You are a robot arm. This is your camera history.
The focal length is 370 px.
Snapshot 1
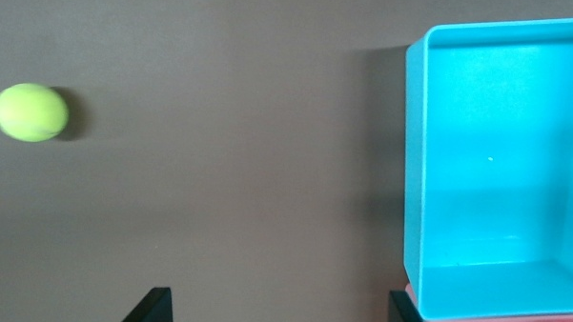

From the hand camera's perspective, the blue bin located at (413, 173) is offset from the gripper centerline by 1.8 centimeters up.
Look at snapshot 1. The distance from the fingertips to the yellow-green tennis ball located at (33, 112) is 41.0 centimeters.
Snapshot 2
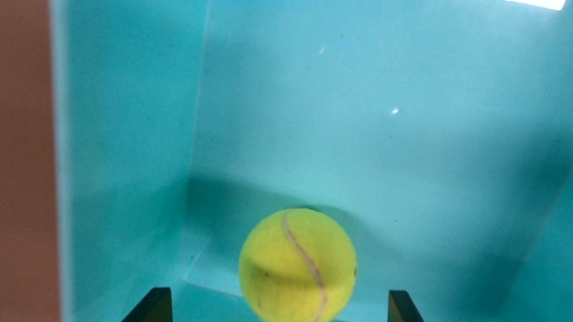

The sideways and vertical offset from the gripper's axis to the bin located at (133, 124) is 6.3 centimeters to the left and 7.7 centimeters up.
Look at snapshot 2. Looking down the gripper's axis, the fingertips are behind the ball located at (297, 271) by 1.4 centimeters.
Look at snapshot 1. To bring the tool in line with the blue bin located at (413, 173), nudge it right.
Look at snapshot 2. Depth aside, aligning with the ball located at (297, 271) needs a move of 0.6 centimeters to the right and 0.7 centimeters up.
